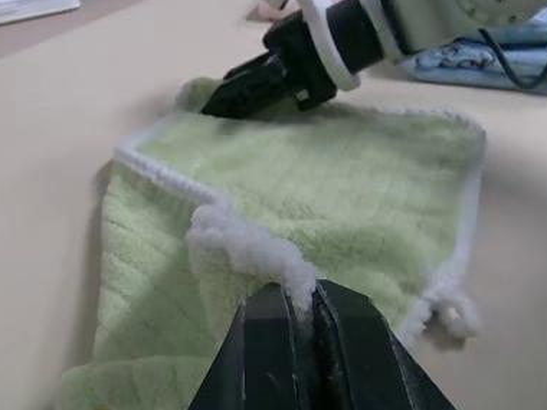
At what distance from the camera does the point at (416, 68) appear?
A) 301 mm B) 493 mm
B
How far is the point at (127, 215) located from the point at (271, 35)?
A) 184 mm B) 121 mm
A
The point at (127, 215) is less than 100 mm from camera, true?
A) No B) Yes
A
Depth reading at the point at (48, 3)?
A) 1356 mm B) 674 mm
B
